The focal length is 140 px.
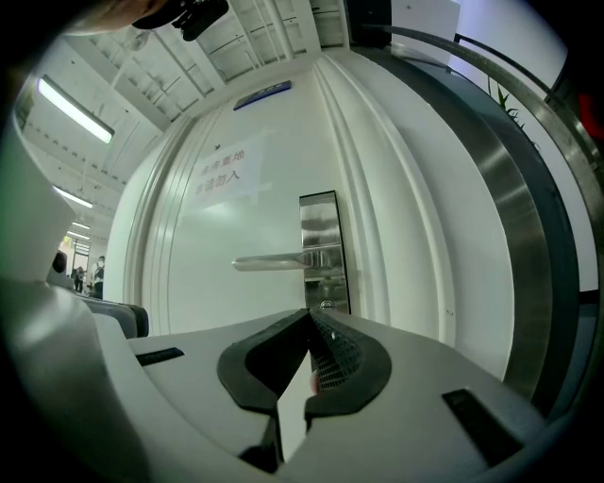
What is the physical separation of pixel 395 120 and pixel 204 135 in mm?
782

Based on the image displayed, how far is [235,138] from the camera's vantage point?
409 millimetres

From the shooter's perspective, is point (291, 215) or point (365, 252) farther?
point (291, 215)

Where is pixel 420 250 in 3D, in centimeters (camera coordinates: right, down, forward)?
(14.4, 1.4, 14.8)

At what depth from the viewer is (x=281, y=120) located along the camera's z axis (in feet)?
1.212

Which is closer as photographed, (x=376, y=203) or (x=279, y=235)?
(x=376, y=203)

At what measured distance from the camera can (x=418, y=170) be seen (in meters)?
0.167

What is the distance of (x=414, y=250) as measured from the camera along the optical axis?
151mm

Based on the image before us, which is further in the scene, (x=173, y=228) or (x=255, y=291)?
(x=173, y=228)

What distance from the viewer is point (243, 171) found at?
1.116 ft

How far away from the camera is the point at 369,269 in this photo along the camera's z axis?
17.6 centimetres

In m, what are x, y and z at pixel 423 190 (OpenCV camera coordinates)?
(0.166, -0.069, 0.159)

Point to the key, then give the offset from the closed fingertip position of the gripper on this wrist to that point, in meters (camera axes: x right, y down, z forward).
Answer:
(327, 305), offset (0.040, 0.043, 0.089)

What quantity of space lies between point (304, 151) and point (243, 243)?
0.822 feet

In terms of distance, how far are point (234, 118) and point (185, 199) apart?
41.4 cm

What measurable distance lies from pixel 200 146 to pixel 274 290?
69.0cm

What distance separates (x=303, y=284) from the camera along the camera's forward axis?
22.4 centimetres

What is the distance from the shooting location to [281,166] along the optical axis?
0.307m
